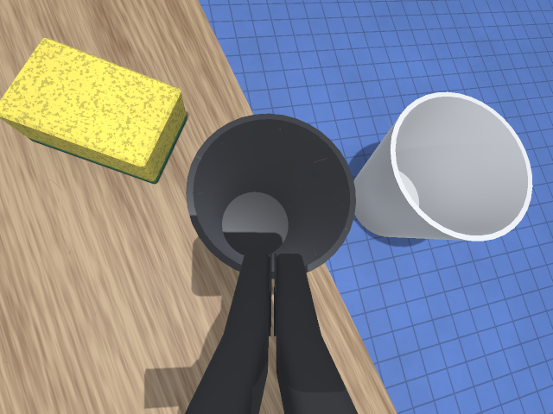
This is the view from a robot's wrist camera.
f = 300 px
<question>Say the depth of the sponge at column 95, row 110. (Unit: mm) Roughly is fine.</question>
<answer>Estimated at 187 millimeters.</answer>
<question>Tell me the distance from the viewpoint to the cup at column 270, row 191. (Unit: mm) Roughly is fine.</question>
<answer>Depth: 224 millimeters.</answer>
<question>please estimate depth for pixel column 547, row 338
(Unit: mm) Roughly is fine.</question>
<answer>Around 246 millimeters.</answer>
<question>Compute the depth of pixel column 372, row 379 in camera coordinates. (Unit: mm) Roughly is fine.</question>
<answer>I'd estimate 215 millimeters.</answer>
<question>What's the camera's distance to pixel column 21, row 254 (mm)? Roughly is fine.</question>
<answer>Its depth is about 196 millimeters.</answer>
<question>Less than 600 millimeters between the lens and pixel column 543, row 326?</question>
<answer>Yes.</answer>
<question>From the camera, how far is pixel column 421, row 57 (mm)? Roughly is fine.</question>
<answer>It's roughly 294 millimeters from the lens.</answer>
